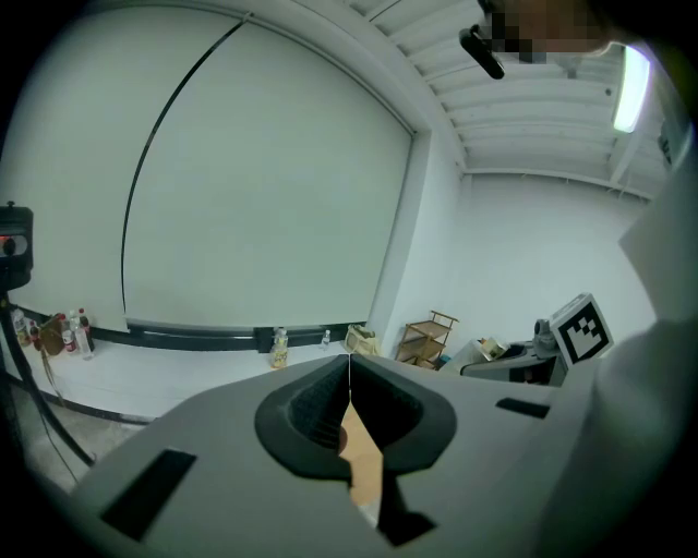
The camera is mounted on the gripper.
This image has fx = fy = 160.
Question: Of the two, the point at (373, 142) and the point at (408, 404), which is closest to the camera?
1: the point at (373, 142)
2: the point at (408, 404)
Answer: 2

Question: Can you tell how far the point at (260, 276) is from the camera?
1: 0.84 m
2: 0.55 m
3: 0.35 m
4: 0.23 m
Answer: 1

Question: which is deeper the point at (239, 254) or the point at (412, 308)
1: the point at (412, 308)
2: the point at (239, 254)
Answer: 1

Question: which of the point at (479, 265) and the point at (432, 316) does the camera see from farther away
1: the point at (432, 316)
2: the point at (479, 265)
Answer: 1

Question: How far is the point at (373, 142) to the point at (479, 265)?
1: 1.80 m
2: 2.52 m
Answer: 1

